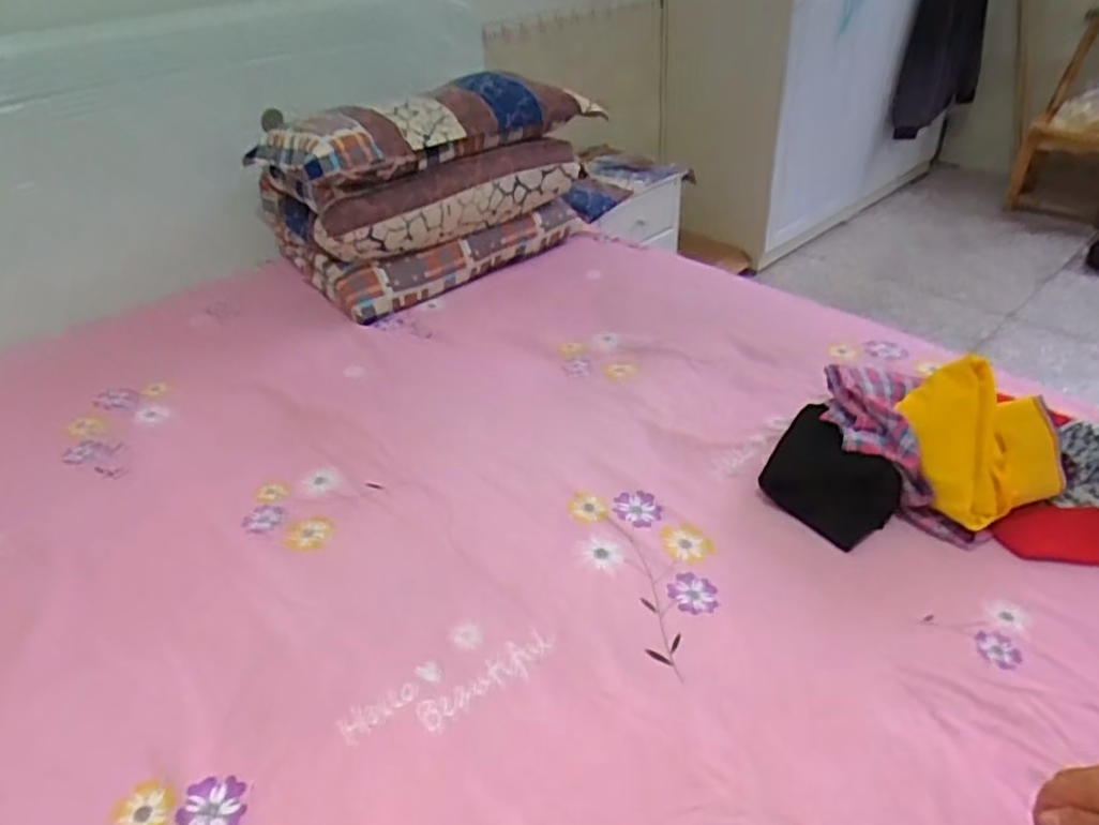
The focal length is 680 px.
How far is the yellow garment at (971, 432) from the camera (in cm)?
87.9
